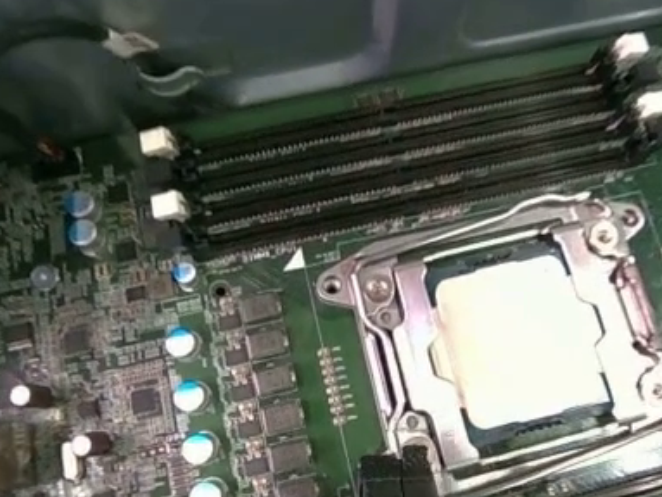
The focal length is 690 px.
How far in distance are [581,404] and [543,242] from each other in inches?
1.89

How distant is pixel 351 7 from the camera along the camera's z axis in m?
0.186

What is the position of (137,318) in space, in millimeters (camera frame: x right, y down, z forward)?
(-56, 20, 202)

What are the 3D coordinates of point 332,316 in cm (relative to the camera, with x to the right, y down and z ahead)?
(0.1, 2.0, 20.1)

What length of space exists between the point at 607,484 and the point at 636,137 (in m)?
0.101

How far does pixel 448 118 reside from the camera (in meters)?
0.215

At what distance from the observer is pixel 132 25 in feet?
0.570

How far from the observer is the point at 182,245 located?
0.617 feet

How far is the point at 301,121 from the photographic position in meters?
0.214

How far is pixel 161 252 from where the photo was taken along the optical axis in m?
0.206

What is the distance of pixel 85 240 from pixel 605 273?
0.496 feet

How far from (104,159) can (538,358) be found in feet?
0.468

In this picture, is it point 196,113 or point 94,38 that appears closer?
point 94,38

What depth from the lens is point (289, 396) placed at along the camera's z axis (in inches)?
7.67

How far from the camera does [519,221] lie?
8.12 inches

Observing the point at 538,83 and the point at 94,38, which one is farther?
the point at 538,83

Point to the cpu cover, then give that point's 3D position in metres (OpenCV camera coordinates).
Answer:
[388, 332], at (0.016, 0.024, 0.195)

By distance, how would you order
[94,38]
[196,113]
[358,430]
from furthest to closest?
[196,113]
[358,430]
[94,38]
